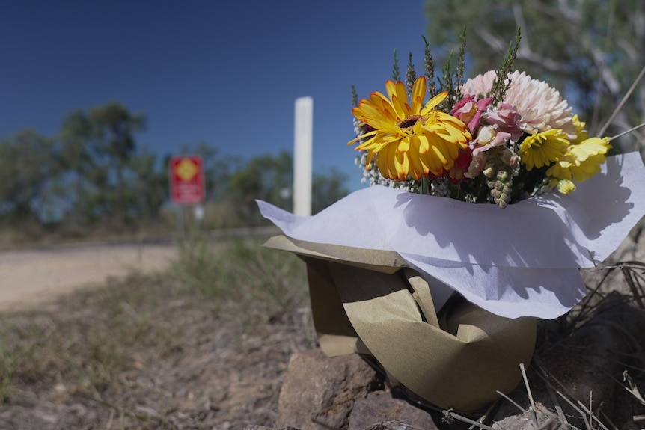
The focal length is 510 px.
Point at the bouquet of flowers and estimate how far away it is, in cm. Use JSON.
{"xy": [475, 137], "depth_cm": 41.1}
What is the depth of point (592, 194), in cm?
48.2
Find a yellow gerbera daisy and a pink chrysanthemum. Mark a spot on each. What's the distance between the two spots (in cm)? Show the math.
Yellow gerbera daisy: at (410, 133), depth ≈ 39.7 cm
Pink chrysanthemum: at (529, 102), depth ≈ 43.2 cm
Difference in the image plane ≈ 11.0 cm
Depth difference = 43.2 − 39.7 = 3.5 cm
Straight-line distance = √(difference in the image plane² + depth difference²) = √(11.0² + 3.5²) = 11.5 cm
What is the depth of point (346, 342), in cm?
52.4
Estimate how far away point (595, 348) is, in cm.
49.2
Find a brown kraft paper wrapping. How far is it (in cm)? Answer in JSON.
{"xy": [411, 325], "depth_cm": 39.7}
